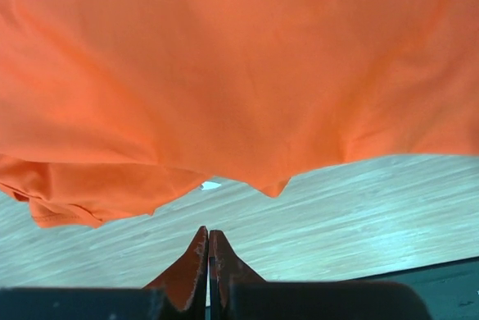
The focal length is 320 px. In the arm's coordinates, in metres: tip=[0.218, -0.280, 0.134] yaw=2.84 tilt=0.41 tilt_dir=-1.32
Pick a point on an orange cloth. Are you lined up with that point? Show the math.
Orange cloth: at (57, 139)
Where the gripper would land: (246, 140)
Gap right in the picture ≈ -0.129 m
Gap up in the picture ≈ 0.009 m
Picture right, in the arm's axes = (cos(yaw), sin(yaw)) = (cos(2.84), sin(2.84)) = (-0.955, 0.297)
Picture up, in the arm's axes = (-sin(yaw), cos(yaw)) = (-0.297, -0.955)
Move = gap right · picture right + gap up · picture up = -0.129 · (-0.955, 0.297) + 0.009 · (-0.297, -0.955) = (0.121, -0.047) m
Target = tip + move = (0.218, -0.280) + (0.121, -0.047) = (0.339, -0.327) m
Length of the move = √(0.121² + (-0.047)²) = 0.130 m
Lined up (within 0.02 m)? 0.130 ≥ 0.02, so no
